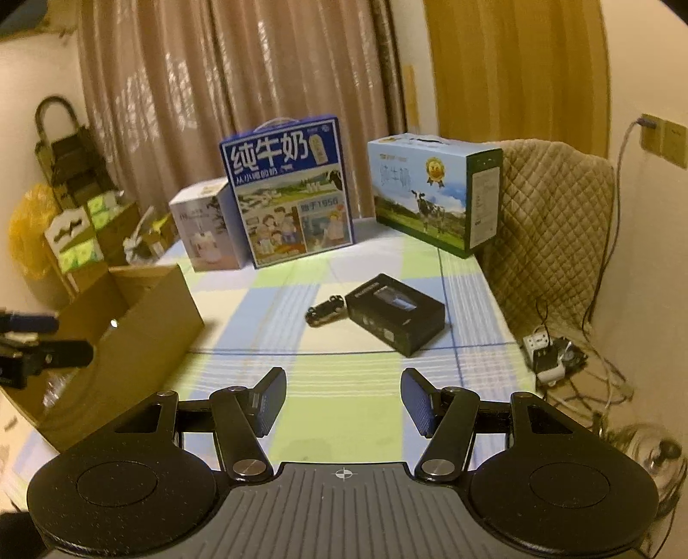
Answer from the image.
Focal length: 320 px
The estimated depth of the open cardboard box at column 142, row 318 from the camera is 0.390 m.
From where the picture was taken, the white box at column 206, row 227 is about 0.628 m away.
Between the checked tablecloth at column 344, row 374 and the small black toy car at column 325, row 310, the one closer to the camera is the checked tablecloth.
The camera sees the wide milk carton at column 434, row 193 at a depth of 0.576 m.
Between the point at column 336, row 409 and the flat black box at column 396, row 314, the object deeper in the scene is the flat black box at column 396, row 314.
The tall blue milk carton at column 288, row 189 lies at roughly 0.594 m from the camera.
